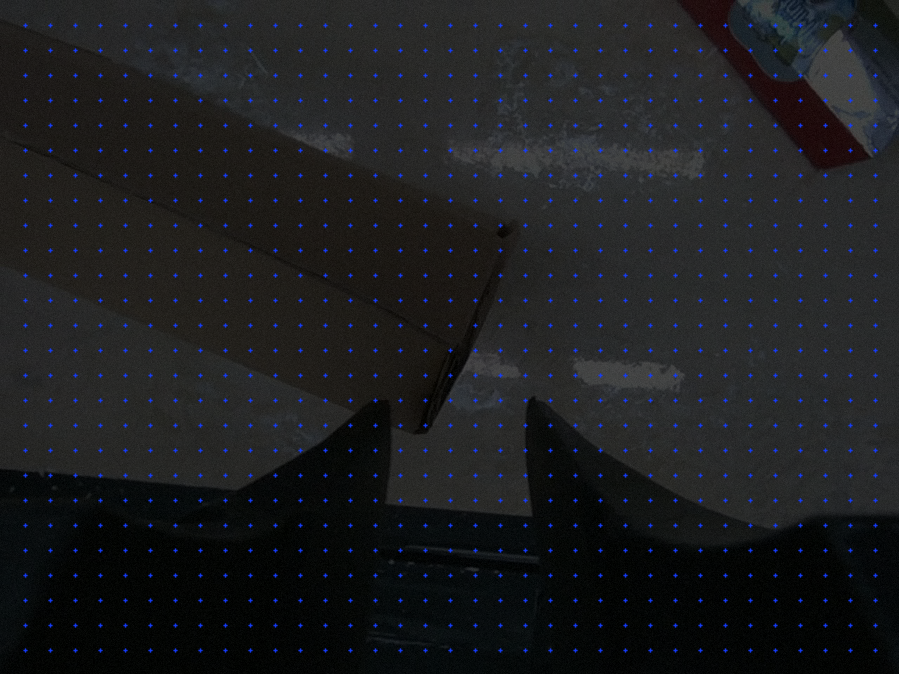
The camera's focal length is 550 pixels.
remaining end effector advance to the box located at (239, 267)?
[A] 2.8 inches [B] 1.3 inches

B

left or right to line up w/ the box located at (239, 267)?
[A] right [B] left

B

